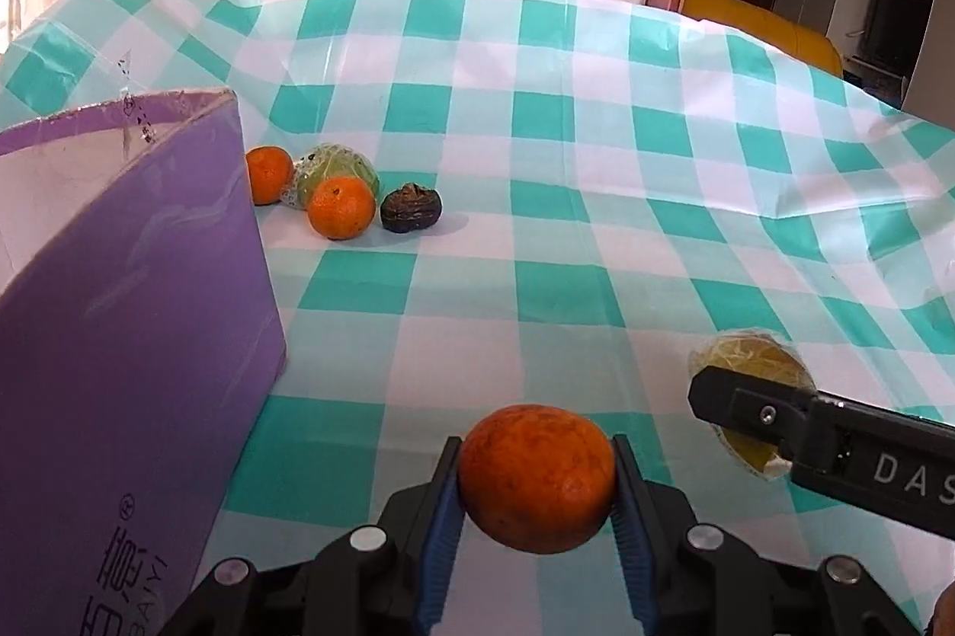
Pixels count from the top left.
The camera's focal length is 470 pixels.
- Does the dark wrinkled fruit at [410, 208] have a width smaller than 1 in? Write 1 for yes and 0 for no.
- 0
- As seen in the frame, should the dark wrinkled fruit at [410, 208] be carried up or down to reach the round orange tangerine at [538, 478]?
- down
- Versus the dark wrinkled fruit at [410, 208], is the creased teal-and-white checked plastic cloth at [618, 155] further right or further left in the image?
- right
